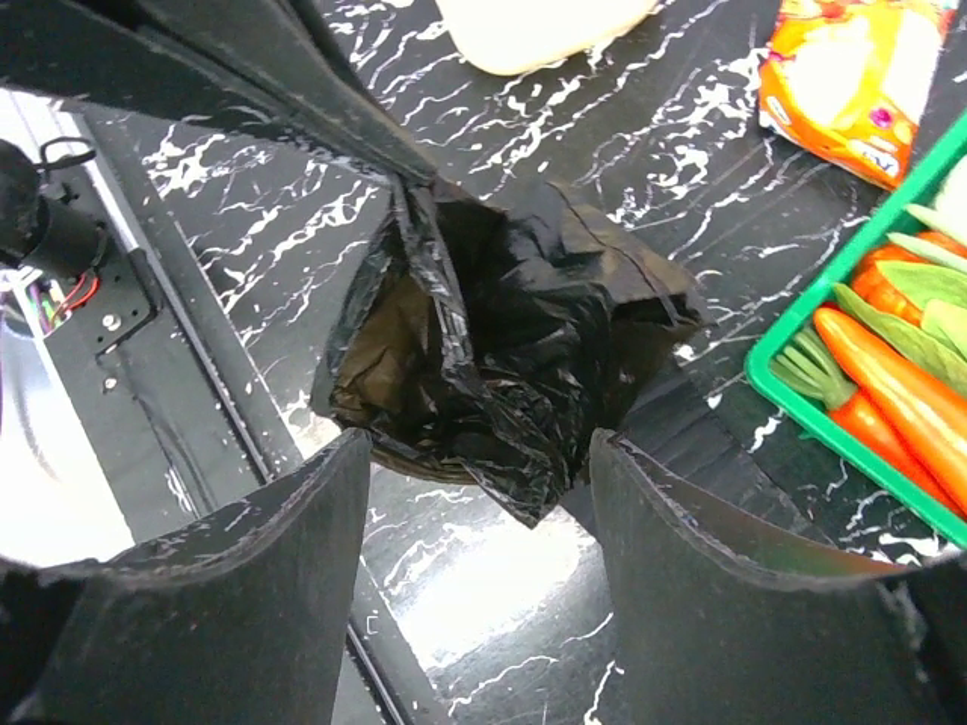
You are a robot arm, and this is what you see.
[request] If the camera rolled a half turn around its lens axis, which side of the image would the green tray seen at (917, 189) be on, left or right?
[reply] Left
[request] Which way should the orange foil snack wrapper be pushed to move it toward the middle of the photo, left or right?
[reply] Left
